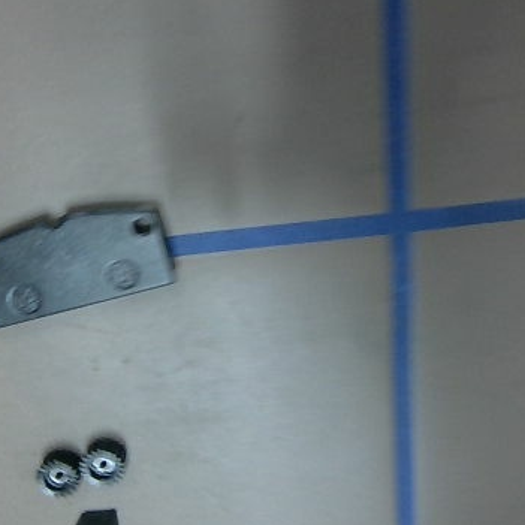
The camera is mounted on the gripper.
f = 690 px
How about the small black toothed bearing gear seen at (105, 459), does it exceed 0.99cm across? Yes.
